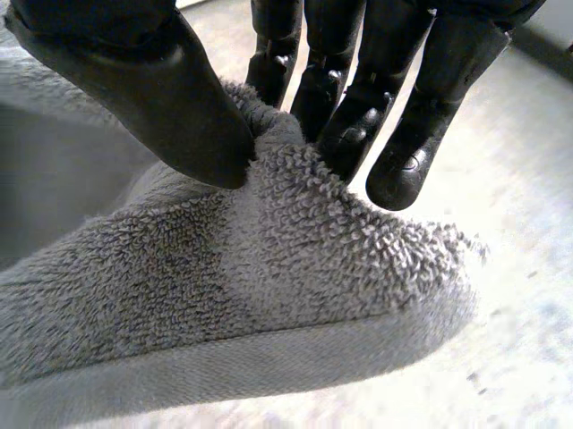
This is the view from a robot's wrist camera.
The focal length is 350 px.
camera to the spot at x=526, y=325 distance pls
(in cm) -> Around 62.8 cm.
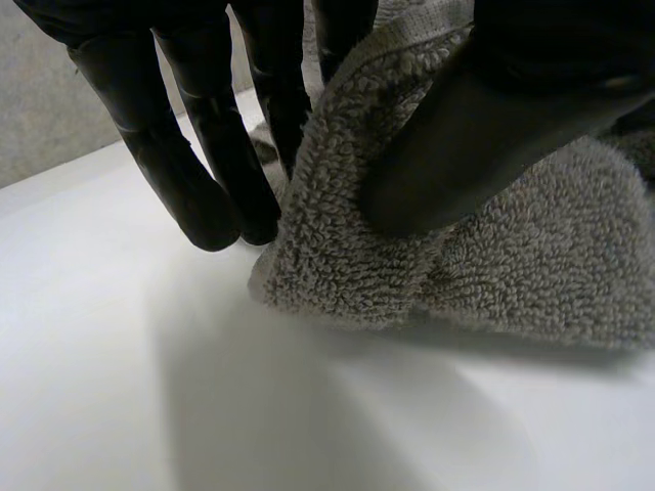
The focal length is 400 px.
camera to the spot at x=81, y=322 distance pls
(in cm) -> Around 30.0 cm.
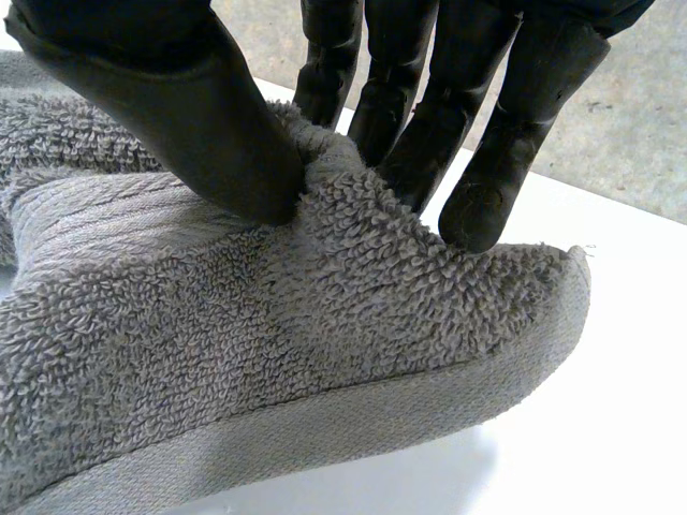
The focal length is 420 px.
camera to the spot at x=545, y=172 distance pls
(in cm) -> Around 60.2 cm.
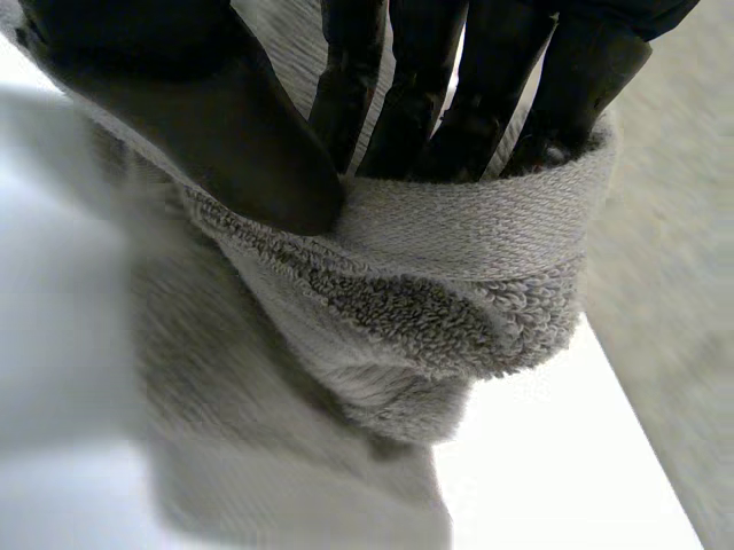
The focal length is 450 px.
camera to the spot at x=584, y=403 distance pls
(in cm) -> Around 49.6 cm.
